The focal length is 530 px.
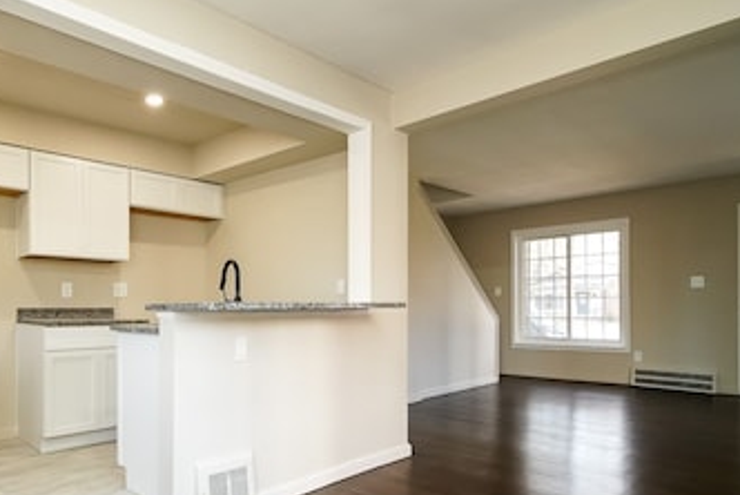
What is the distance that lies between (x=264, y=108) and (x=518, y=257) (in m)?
5.91

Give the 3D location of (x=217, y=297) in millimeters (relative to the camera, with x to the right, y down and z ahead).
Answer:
(-1638, 541, 5326)

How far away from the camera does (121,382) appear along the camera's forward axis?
113 inches

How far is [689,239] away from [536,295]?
188 cm

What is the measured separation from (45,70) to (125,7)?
1.46 m

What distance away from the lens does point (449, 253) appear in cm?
693

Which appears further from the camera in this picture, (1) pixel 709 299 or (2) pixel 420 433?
(1) pixel 709 299

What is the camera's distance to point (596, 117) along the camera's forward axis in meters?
4.80

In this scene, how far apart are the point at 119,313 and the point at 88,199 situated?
1091 mm

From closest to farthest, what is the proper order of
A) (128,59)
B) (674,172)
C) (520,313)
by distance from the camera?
1. (128,59)
2. (674,172)
3. (520,313)

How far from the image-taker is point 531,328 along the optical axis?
27.3 ft

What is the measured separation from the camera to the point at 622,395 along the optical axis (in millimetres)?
6614

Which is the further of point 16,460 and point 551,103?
point 551,103

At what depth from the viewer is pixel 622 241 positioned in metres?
7.77

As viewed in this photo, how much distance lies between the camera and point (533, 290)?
329 inches

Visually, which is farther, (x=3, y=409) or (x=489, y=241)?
(x=489, y=241)

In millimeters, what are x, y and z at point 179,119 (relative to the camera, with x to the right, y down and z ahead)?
(-1630, -1045, 4384)

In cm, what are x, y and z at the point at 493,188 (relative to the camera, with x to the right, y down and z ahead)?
(141, -65, 715)

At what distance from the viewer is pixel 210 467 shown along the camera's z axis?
7.66 ft

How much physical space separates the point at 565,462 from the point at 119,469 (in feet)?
9.76

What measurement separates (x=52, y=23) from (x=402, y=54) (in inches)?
76.8

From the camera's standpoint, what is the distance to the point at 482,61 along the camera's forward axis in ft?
11.5

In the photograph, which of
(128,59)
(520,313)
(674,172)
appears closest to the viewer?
(128,59)
